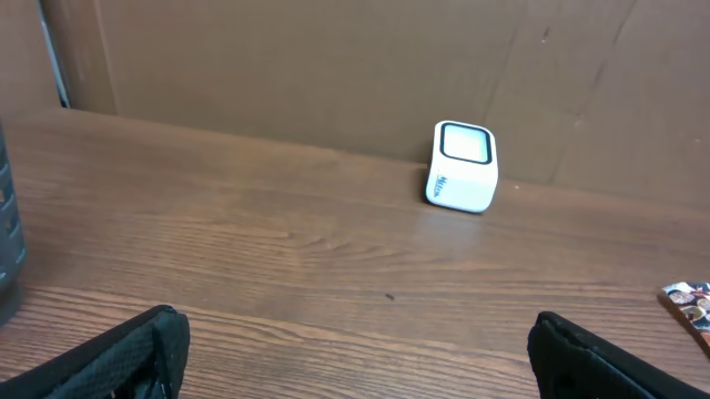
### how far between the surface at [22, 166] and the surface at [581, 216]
763 mm.

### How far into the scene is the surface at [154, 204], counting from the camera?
415 mm.

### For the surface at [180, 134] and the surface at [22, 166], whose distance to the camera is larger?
The surface at [180, 134].

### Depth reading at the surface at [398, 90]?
582 mm.

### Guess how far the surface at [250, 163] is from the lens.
540 mm.

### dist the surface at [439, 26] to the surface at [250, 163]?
347 mm.

